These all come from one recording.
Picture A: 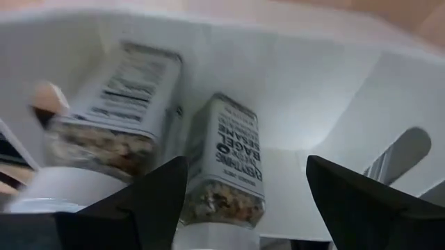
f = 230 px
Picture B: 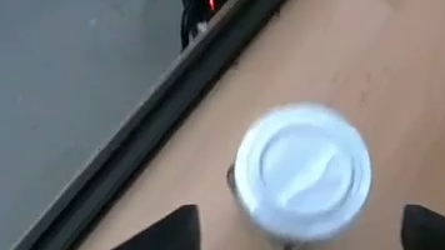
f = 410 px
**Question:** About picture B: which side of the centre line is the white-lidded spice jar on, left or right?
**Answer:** right

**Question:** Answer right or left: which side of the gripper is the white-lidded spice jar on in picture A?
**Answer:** left

